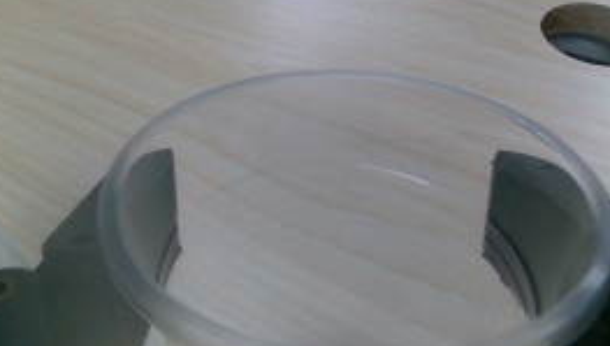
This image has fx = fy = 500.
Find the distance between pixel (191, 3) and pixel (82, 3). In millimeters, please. That's roughly 64 mm.
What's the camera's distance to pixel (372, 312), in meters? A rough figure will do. 0.16 m or so.
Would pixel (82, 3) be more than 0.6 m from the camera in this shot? no
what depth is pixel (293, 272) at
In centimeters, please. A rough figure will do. Its depth is about 17 cm.
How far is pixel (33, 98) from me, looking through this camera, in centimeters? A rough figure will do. Somewhere near 23 cm.
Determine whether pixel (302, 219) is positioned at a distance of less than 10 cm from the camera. no
